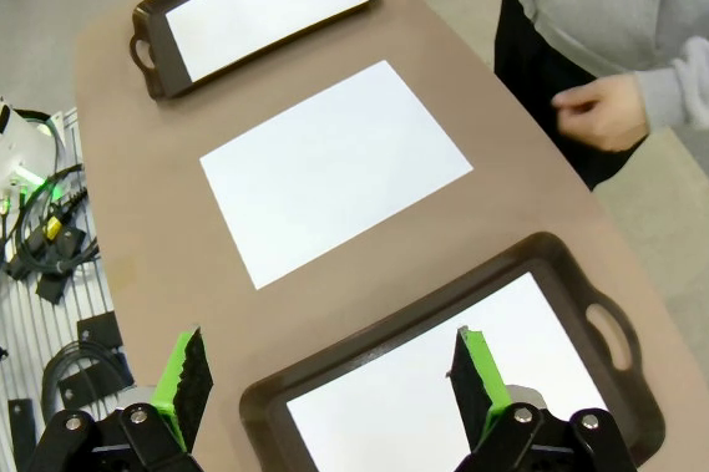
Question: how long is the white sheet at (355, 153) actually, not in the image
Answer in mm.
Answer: Somewhere around 260 millimetres.

